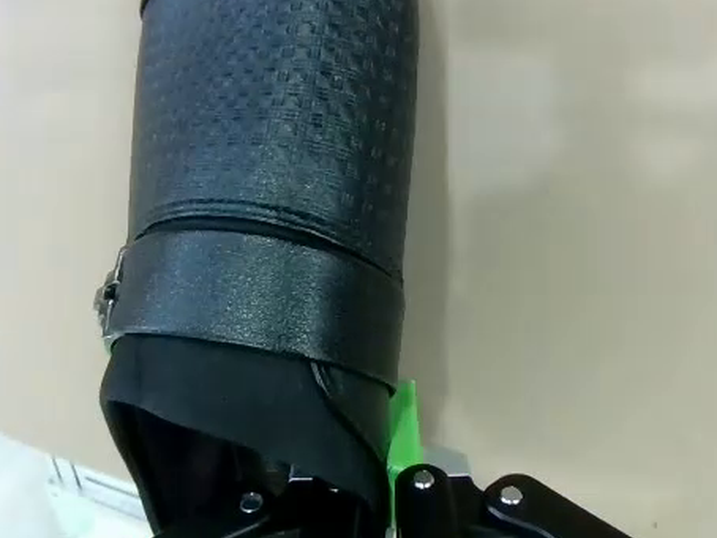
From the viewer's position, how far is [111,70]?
0.199 metres

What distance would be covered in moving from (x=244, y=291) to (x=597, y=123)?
4.58 inches

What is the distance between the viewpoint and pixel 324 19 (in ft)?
0.370

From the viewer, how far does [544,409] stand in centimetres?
19.5

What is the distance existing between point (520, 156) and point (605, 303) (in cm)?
5.6

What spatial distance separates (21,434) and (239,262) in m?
0.297

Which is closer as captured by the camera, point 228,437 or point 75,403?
point 228,437

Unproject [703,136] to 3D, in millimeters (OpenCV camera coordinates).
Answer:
(103, -39, 147)

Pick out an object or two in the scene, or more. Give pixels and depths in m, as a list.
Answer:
- shoe (274, 133): 0.109 m

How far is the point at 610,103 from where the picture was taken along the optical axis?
0.503 ft

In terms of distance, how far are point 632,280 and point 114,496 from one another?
1.747ft

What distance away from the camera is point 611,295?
173mm

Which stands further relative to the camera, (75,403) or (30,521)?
(30,521)

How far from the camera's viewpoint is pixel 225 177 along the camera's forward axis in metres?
0.109

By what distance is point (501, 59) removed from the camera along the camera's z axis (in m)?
0.159

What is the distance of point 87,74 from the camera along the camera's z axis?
0.667 feet

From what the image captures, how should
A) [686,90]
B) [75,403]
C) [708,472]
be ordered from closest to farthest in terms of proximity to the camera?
[686,90] < [708,472] < [75,403]

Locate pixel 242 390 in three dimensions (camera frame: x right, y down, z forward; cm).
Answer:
(-2.1, 2.2, 9.9)
